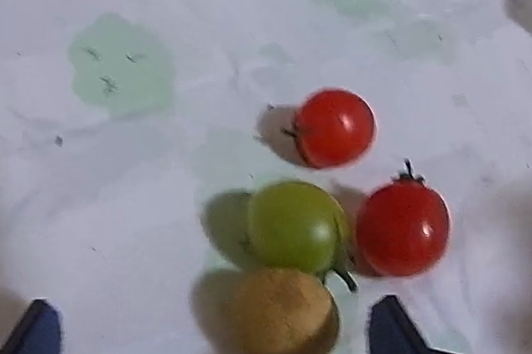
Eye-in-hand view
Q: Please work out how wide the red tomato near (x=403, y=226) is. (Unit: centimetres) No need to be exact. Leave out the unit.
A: 3
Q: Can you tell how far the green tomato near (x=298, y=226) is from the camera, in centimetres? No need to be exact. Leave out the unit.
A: 14
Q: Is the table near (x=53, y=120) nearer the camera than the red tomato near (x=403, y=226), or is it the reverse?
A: red tomato
